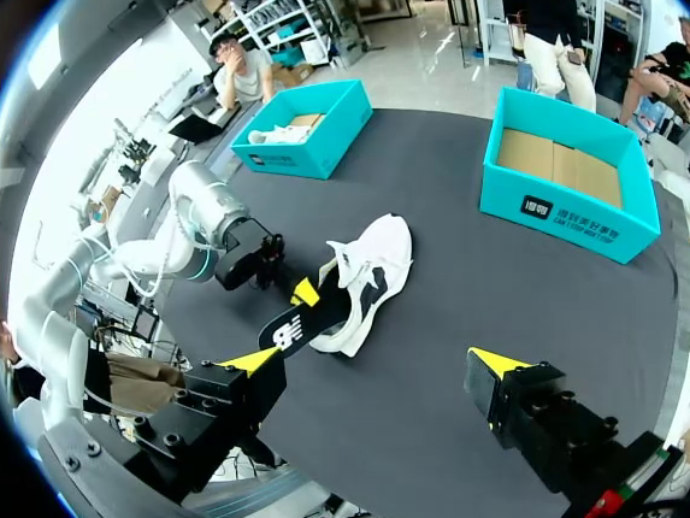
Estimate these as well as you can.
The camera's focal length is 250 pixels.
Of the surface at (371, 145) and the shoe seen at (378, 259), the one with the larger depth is the surface at (371, 145).
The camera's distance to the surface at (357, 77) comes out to 243.0 centimeters.
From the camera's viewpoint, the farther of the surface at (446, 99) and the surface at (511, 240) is the surface at (446, 99).
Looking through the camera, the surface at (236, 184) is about 86.0 centimeters away.
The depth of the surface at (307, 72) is 294.4 centimeters.
